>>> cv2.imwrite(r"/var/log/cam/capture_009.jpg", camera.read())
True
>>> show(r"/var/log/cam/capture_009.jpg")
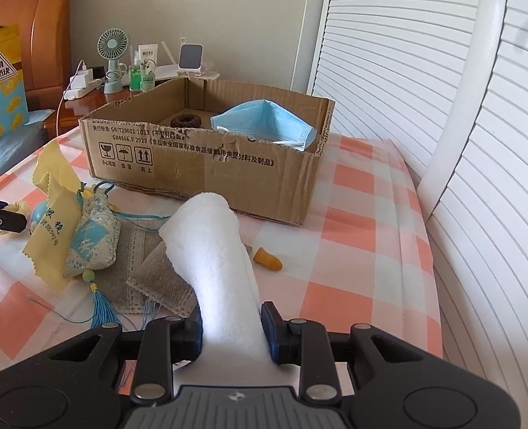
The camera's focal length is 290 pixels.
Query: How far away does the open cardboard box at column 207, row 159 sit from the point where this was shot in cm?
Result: 25.3 cm
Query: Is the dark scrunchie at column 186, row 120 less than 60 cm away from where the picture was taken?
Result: yes
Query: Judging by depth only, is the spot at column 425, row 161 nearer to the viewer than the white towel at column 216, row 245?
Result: no
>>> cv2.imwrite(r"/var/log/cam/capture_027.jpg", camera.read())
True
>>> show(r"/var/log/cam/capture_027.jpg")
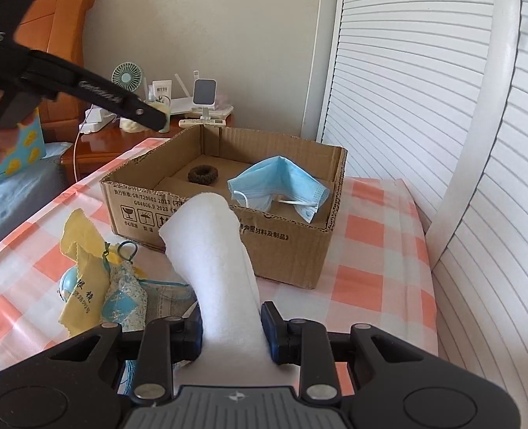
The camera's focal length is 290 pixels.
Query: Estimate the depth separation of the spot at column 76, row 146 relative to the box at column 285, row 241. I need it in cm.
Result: 44.1 cm
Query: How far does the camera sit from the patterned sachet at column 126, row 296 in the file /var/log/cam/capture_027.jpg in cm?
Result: 22.1 cm
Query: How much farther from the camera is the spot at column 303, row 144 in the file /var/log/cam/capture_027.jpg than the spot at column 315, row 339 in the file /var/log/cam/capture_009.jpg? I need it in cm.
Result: 38.2 cm
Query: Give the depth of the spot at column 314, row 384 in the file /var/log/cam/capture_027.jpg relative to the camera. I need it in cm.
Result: 5.8 cm
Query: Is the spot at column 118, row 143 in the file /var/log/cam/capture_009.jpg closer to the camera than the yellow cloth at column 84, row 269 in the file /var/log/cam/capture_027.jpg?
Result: no
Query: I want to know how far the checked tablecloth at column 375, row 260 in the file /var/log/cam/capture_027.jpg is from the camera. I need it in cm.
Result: 34.1 cm
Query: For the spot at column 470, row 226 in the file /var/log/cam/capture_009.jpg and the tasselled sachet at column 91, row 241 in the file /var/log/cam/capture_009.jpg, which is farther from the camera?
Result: the spot at column 470, row 226 in the file /var/log/cam/capture_009.jpg
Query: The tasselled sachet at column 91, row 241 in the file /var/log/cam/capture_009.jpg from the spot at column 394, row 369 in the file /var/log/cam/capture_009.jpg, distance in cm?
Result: 20.8 cm
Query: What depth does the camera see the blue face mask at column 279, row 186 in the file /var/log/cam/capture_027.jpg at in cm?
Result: 38.3 cm
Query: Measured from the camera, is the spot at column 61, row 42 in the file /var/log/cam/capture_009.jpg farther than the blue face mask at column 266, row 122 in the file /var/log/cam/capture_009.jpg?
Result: yes
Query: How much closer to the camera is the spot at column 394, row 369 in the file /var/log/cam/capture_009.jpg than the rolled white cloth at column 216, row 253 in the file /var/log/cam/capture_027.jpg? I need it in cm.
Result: 7.4 cm
